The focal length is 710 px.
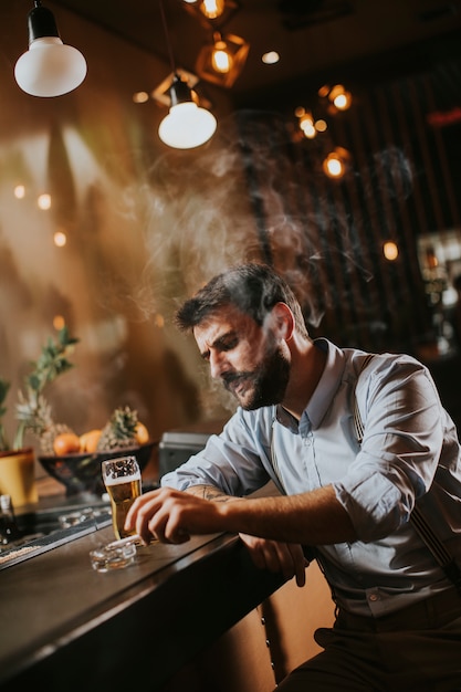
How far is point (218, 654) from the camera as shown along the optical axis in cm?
148

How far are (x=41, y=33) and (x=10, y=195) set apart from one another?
1.48 m

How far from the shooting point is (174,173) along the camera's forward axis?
3.92m

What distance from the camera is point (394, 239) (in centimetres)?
614

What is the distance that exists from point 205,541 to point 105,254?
2642 millimetres

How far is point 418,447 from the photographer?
1.39m

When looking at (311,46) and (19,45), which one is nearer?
(19,45)

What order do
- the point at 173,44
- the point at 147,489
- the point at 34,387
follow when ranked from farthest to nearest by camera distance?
the point at 173,44 → the point at 34,387 → the point at 147,489

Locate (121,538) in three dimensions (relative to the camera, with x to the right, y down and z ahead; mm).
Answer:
(-242, 426, 1560)

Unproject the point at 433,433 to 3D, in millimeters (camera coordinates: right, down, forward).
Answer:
(418, 181, 1451)

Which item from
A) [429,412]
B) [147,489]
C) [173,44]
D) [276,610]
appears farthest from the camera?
[173,44]

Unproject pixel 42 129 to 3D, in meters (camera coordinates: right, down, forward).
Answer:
(-0.92, -1.06, 3.47)

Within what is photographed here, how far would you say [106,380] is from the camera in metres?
3.70

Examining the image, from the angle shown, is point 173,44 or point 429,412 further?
point 173,44

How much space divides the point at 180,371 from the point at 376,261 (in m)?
2.91

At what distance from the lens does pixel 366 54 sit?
5.74 meters

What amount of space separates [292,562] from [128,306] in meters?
2.72

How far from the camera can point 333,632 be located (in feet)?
5.42

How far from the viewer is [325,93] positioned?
5.04 meters

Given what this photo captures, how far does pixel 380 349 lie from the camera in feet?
19.9

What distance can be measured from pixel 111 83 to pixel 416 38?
279 centimetres

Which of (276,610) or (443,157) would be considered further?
(443,157)

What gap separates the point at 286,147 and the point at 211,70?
1.82 metres
